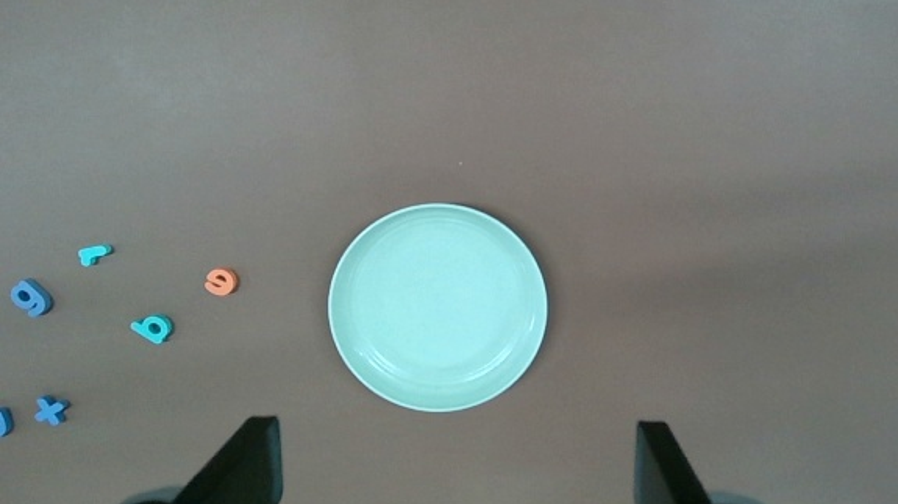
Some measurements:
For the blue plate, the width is 7.8 inches.
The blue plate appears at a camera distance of 22.4 inches.
